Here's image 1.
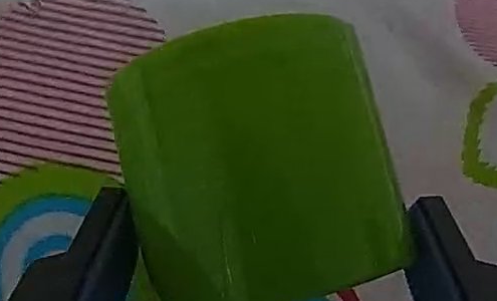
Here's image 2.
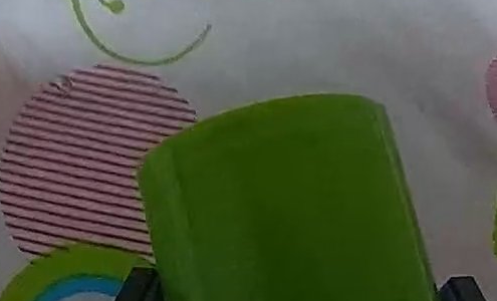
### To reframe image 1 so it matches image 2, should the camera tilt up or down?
up

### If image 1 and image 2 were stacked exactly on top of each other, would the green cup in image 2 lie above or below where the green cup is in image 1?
below

